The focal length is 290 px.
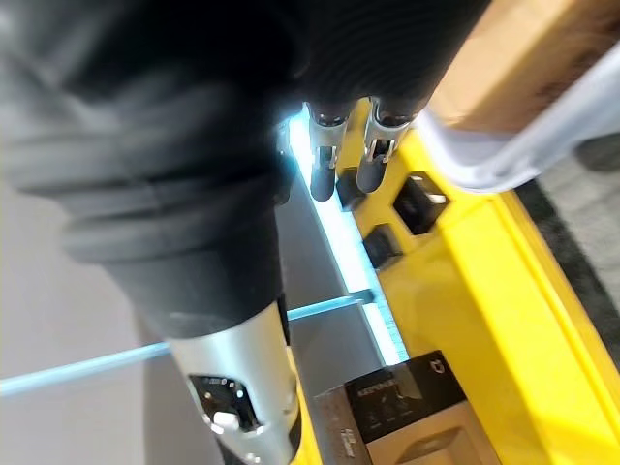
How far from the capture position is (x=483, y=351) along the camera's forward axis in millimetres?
561

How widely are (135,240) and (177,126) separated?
0.087 feet

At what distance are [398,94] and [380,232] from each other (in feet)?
2.379

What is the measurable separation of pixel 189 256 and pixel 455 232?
0.603m

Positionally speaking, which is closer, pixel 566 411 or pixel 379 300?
pixel 566 411

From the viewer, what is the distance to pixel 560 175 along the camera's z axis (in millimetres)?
567

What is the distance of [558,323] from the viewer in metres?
0.470

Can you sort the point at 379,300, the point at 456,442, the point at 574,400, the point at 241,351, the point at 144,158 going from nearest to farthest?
1. the point at 144,158
2. the point at 241,351
3. the point at 574,400
4. the point at 456,442
5. the point at 379,300

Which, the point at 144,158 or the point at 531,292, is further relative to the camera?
the point at 531,292

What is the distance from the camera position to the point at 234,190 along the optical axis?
0.197 ft

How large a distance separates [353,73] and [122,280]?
7.1 cm

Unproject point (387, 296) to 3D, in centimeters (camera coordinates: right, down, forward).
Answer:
(23.8, 14.7, 81.5)

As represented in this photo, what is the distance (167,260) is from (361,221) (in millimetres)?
821

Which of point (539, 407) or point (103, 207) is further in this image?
point (539, 407)

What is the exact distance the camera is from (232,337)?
0.267ft

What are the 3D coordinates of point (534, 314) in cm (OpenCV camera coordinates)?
(37.9, 11.5, 47.9)

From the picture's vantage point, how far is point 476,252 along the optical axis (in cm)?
54.0

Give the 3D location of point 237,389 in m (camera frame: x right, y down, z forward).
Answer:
(-0.020, 0.045, 0.090)

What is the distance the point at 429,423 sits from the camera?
623mm

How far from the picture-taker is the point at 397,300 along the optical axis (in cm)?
77.5

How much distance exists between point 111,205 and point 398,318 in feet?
2.680

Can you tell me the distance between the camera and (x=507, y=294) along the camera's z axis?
498mm

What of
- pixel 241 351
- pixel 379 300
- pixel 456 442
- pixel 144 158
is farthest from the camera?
pixel 379 300
